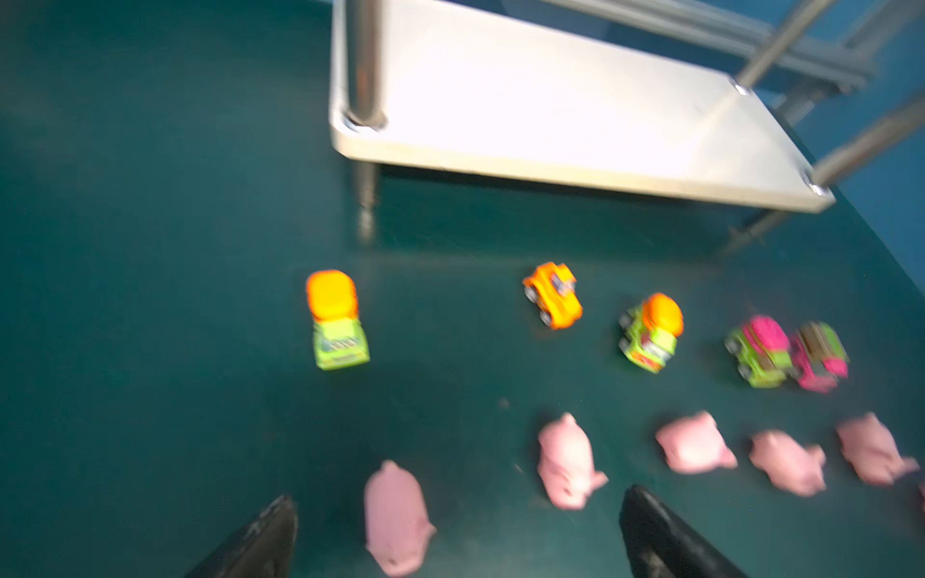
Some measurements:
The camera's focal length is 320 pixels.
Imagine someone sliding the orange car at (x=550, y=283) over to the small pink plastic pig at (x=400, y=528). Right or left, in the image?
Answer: Left.
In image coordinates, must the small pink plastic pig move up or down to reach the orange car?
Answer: Up.
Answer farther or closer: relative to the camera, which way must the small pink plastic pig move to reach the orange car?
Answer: Farther.
